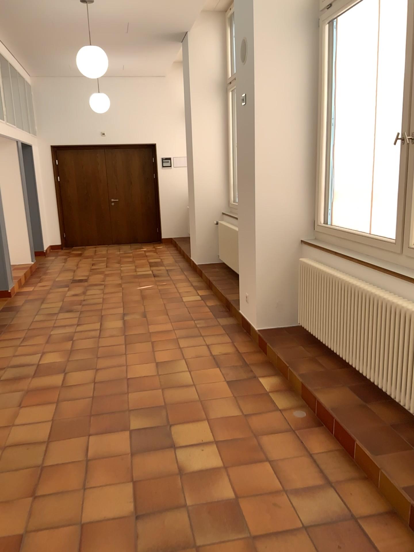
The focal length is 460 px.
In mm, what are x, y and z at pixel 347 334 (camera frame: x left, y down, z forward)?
(-1001, 456, 3262)

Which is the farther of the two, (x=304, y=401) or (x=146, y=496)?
(x=304, y=401)

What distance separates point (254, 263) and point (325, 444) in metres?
1.96

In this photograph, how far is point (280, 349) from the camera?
391 cm

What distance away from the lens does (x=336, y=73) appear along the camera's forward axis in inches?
156

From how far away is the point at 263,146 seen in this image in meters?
4.01

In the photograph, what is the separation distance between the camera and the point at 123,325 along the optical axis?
4859mm

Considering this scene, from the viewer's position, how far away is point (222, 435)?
9.15 feet

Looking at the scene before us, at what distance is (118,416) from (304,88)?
3.02 meters

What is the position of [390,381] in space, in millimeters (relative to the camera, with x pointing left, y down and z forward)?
(-1096, 665, 2736)

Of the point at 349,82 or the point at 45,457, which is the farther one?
the point at 349,82

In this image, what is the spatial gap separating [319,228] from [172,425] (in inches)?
84.6

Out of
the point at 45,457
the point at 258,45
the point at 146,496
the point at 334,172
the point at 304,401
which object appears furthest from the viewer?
the point at 334,172

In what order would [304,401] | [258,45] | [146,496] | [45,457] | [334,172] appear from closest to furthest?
[146,496] → [45,457] → [304,401] → [258,45] → [334,172]

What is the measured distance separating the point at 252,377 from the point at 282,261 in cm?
118

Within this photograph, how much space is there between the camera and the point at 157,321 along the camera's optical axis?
497 centimetres

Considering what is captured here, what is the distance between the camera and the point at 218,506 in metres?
2.20

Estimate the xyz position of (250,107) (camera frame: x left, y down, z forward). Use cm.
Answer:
(-39, -143, 406)

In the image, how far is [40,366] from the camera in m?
3.87

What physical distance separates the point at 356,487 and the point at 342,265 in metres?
1.64

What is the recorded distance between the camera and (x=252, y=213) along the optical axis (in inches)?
168

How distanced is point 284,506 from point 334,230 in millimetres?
2339

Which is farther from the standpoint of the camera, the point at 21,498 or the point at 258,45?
the point at 258,45
